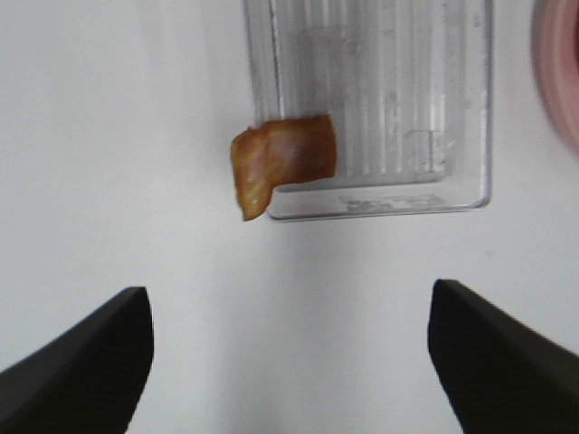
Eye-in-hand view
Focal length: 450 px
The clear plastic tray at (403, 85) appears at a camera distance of 29.2 centimeters.
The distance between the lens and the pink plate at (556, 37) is 27.4 centimeters.
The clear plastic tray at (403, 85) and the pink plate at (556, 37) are 9.3 centimeters apart.
